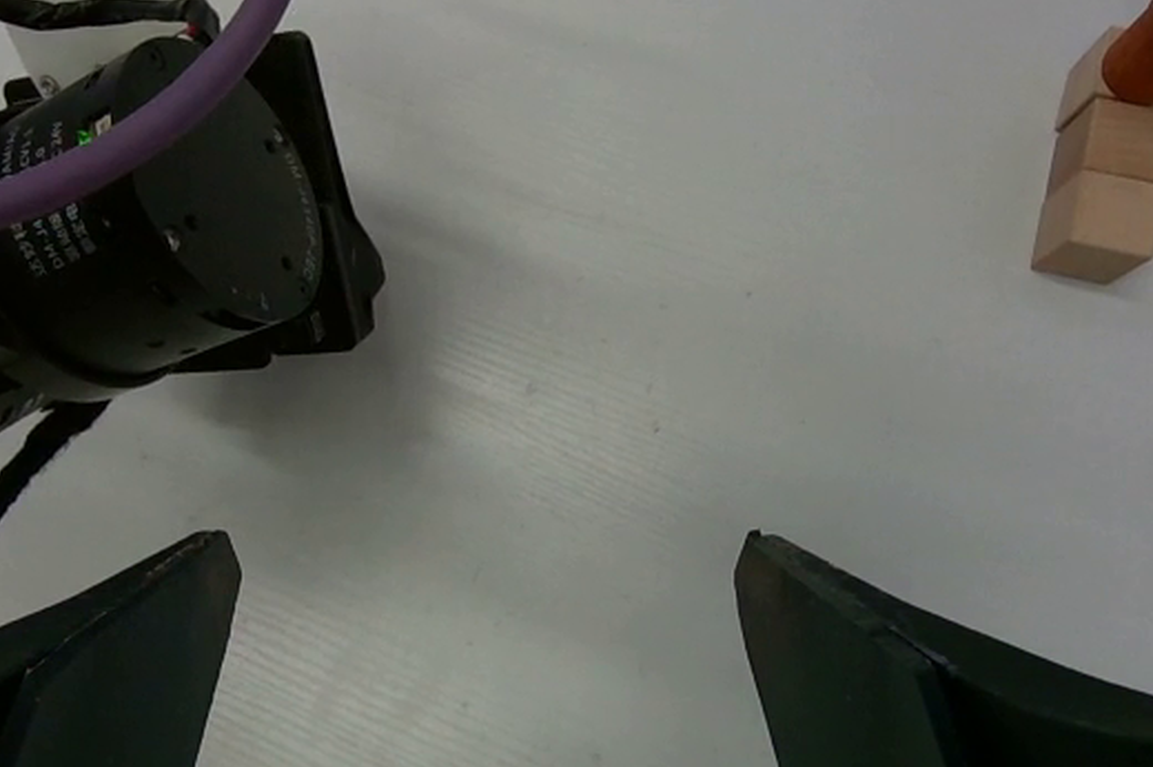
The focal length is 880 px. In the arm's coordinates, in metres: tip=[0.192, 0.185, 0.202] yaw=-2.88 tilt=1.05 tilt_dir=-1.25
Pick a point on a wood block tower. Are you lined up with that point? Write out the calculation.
Wood block tower: pixel (1107, 169)
Going straight down, the gripper lands at: (548, 581)
Gap right in the picture ≈ 0.212 m
Gap up in the picture ≈ 0.147 m
Picture right, in the arm's axes = (cos(yaw), sin(yaw)) = (cos(-2.88), sin(-2.88)) = (-0.966, -0.259)
Picture up, in the arm's axes = (-sin(yaw), cos(yaw)) = (0.259, -0.966)
Move = gap right × picture right + gap up × picture up = 0.212 × (-0.966, -0.259) + 0.147 × (0.259, -0.966) = (-0.167, -0.197) m
Target = tip + move = (0.192, 0.185) + (-0.167, -0.197) = (0.025, -0.012) m
Length of the move = √((-0.167)² + (-0.197)²) = 0.258 m
Lined up (within 0.02 m)? 0.258 ≥ 0.02, so no
